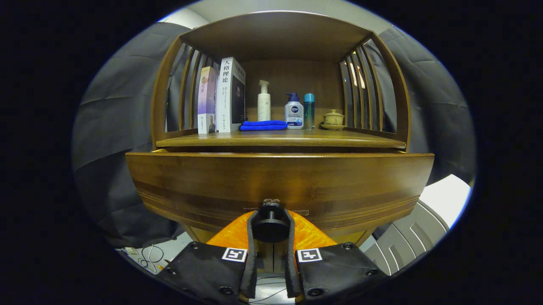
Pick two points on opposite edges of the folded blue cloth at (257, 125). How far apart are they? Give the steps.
Real span ≈ 13.5 cm
Edges: (240, 126), (287, 124)
Apparent span = √((287 - 240)² + (126 - 124)²) = 47 px
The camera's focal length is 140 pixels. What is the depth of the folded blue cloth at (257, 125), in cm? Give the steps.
Depth = focal length · real span / apparent span = 140 · 13.5 / 47 = 40.2 cm
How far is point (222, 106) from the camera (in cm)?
32.4
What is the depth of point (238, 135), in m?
0.257
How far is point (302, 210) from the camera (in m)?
0.144
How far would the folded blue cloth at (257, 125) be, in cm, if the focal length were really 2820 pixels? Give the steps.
Depth = focal length · real span / apparent span = 2820 · 13.5 / 47 = 810.0 cm
